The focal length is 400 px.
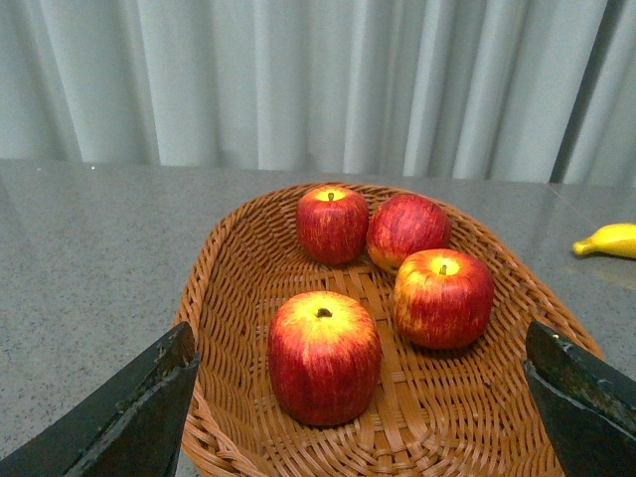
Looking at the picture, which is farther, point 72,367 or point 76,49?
point 76,49

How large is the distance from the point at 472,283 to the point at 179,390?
216mm

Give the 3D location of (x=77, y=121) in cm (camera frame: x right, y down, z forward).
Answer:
(-38.8, -19.8, 63.4)

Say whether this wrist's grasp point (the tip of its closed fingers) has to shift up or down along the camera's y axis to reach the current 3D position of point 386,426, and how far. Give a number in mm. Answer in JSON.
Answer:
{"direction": "down", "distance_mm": 87}

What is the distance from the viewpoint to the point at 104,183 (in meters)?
0.590

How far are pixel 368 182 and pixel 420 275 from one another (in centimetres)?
38.7

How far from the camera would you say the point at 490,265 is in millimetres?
316

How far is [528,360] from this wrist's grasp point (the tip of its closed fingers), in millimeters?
45

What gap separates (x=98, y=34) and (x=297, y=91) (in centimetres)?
31.0

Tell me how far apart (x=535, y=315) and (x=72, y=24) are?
0.690 m

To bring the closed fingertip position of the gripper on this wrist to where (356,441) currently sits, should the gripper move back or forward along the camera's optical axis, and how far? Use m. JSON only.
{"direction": "forward", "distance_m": 0.124}

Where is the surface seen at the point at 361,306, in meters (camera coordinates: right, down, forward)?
(0.027, 0.038, 0.243)

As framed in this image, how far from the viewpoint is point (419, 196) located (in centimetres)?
34.4

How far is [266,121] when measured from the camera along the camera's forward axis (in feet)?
2.025

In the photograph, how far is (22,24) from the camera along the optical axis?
1.981 feet

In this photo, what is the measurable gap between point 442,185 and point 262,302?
0.407 metres

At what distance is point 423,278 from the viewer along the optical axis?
26.4 centimetres

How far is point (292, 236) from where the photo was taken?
0.402 meters

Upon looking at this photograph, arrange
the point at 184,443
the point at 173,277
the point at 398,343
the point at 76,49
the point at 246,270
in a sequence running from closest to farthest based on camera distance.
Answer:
the point at 184,443 < the point at 398,343 < the point at 246,270 < the point at 173,277 < the point at 76,49

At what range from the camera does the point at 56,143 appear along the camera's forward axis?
705 millimetres

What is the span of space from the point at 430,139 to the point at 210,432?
0.581m

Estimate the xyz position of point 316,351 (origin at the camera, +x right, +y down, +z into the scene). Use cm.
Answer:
(-0.1, 5.6, 20.9)

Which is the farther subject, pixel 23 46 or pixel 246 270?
pixel 23 46

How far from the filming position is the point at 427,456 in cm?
21.9

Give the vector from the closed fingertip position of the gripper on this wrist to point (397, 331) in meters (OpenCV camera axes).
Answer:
(0.054, 0.046, 0.207)

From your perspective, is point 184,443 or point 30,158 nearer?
point 184,443

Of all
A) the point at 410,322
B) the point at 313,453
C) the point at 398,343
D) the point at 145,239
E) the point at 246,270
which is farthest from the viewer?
the point at 145,239
